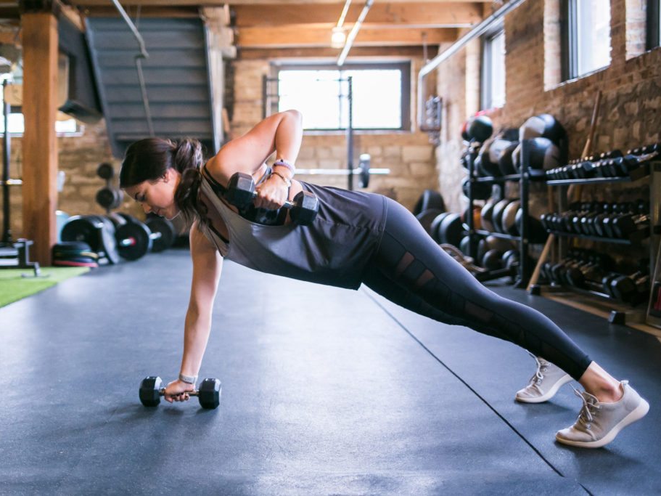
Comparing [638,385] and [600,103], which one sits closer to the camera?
[638,385]

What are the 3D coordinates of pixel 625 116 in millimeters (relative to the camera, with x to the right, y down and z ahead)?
(1870, -832, 4328)

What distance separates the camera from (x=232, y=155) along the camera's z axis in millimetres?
1513

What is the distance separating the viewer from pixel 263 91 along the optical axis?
9.48 m

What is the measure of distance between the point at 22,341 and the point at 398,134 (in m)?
7.25

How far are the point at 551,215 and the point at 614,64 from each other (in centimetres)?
105

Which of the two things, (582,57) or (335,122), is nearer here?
(582,57)

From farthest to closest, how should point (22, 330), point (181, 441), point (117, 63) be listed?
1. point (117, 63)
2. point (22, 330)
3. point (181, 441)

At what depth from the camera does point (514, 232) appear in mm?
5245

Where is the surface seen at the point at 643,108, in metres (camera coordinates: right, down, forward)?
(1.88, -0.84, 4.11)

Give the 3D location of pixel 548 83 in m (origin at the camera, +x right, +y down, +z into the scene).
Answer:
(1.79, -1.35, 5.62)

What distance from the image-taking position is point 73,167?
9620 mm

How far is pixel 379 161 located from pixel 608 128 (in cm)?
525

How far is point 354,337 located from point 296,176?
6411mm

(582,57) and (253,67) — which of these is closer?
(582,57)

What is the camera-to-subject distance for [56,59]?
6392 millimetres

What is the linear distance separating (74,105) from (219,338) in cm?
522

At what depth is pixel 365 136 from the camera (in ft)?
31.6

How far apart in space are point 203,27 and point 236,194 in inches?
256

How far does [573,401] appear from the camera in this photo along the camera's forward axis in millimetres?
2149

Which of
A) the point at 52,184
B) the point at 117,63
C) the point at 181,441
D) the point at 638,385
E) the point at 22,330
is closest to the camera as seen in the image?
the point at 181,441

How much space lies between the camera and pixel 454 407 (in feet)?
6.90

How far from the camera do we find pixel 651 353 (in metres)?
2.89
